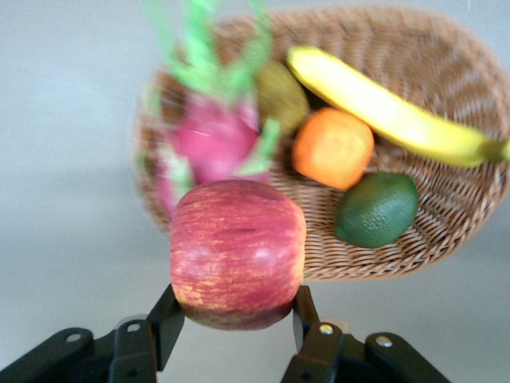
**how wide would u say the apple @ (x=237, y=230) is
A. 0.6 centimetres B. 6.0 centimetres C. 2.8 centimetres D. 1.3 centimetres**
B.

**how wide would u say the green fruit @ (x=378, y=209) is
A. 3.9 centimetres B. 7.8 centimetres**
B.

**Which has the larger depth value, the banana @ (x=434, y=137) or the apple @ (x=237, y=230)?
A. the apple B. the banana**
B.

